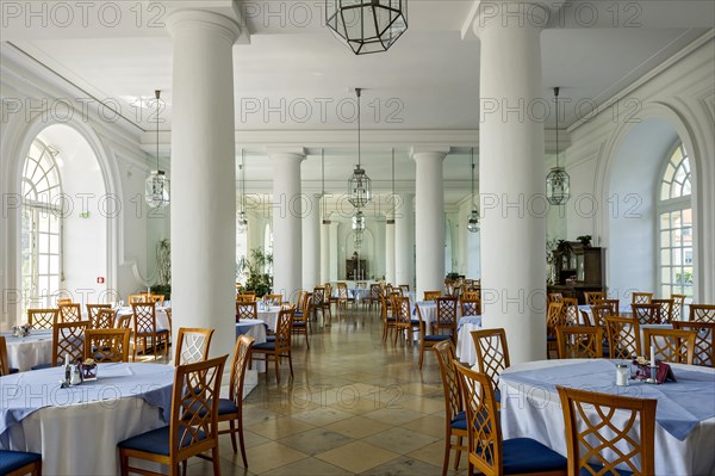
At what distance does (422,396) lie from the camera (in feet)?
19.3

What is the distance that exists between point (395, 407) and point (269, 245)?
2080 cm

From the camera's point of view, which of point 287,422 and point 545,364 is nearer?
point 545,364

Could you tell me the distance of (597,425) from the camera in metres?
2.48

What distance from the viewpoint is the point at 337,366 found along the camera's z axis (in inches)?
301

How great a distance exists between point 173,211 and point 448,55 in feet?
13.7

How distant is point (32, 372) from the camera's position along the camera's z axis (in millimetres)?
3869

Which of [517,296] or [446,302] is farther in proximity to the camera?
[446,302]

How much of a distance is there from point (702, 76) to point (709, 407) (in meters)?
6.04

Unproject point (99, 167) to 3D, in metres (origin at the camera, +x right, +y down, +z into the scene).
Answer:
(-4.73, -1.29, 9.99)

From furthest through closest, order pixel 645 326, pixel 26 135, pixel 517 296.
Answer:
pixel 26 135, pixel 645 326, pixel 517 296

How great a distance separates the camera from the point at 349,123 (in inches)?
422

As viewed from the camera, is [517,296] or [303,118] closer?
[517,296]

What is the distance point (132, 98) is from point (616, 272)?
908 centimetres

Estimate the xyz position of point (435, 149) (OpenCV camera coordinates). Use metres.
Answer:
(1.64, -1.85, 11.45)

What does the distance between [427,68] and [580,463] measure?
625 centimetres

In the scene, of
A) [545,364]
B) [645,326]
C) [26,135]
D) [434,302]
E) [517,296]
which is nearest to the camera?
[545,364]

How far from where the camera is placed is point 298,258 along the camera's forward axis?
1169cm

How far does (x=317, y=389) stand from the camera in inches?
247

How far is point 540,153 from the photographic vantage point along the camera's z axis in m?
4.90

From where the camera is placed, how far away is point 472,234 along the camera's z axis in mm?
22891

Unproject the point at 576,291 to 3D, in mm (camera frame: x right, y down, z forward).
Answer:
(4155, 1019, 10359)

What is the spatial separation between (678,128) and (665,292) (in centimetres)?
339
